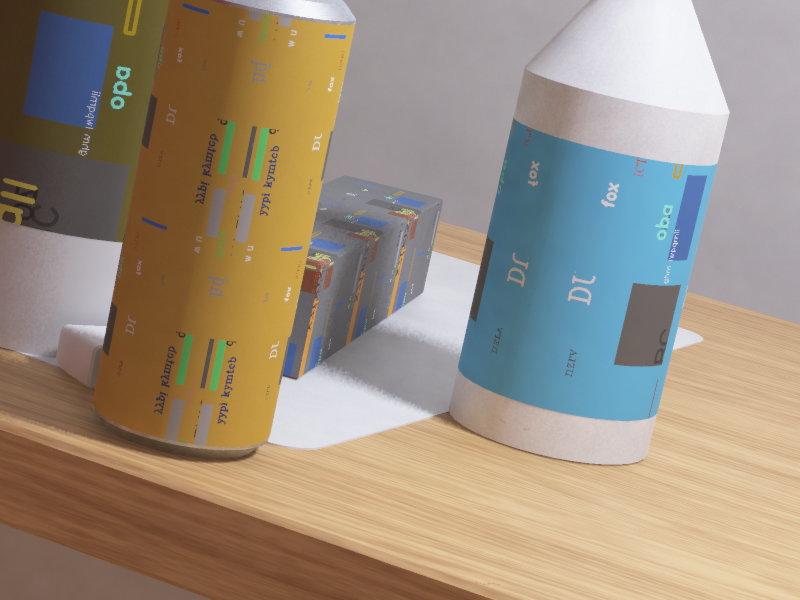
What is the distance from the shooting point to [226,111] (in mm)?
663

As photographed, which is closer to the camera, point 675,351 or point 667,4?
point 667,4

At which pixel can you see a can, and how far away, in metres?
(221, 222), 0.669 metres

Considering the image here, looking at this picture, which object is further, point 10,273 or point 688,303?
point 688,303

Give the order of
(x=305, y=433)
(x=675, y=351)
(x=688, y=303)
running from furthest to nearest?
(x=688, y=303) > (x=675, y=351) > (x=305, y=433)

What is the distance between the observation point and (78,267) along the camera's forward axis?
2.484 ft

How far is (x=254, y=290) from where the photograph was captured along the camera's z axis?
2.222ft

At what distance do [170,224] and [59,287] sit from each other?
0.097 metres

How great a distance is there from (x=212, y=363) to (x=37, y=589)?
845mm

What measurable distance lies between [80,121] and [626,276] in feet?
0.585

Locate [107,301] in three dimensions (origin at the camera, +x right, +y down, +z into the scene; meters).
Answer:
(-0.093, 0.000, 0.764)

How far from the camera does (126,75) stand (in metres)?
0.746

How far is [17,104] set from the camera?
748 mm

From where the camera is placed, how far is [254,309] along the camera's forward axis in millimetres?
679

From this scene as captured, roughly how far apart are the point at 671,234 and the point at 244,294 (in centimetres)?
15.9

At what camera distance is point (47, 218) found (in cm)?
75.2

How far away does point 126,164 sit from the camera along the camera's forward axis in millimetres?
753

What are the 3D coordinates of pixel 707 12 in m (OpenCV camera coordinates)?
(0.164, -0.153, 1.282)
